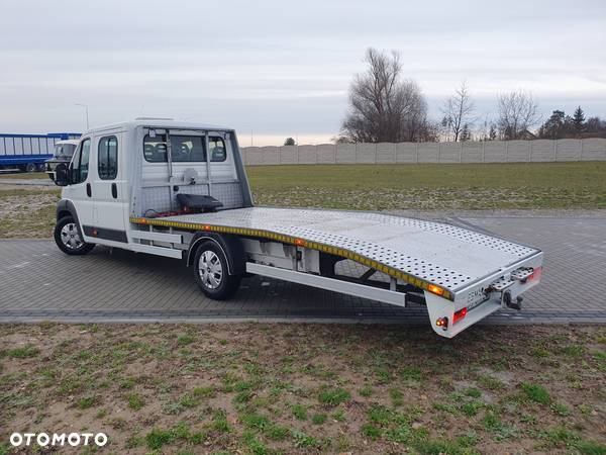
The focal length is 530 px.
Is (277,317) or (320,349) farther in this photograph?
(277,317)

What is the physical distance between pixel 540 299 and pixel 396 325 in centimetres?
222

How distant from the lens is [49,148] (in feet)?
151

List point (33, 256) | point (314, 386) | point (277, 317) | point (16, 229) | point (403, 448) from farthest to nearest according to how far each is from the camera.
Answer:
point (16, 229)
point (33, 256)
point (277, 317)
point (314, 386)
point (403, 448)

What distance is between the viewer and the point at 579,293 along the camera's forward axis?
708 cm

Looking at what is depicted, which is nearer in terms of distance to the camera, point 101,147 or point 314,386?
point 314,386

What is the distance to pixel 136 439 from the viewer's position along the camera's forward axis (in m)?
3.63

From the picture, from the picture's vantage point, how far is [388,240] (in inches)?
220

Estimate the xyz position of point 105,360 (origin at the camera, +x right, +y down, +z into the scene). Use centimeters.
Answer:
(-187, 126, 500)

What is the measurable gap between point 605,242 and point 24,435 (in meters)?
10.8

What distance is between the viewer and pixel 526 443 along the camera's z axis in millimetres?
3561

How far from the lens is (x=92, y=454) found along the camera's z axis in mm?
3480

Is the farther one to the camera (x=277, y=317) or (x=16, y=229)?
(x=16, y=229)

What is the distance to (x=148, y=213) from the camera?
26.3 ft

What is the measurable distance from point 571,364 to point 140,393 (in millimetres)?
3805

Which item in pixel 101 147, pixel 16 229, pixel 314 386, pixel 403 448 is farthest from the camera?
pixel 16 229

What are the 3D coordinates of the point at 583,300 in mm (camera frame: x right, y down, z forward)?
(3585, 937, 6758)

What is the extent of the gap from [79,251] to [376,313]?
245 inches

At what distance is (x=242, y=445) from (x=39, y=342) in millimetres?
3071

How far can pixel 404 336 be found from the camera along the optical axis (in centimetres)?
558

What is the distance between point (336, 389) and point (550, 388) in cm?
177

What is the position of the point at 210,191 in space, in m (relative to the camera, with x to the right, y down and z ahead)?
(-1.55, -0.60, 8.84)

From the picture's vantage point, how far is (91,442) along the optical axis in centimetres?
362
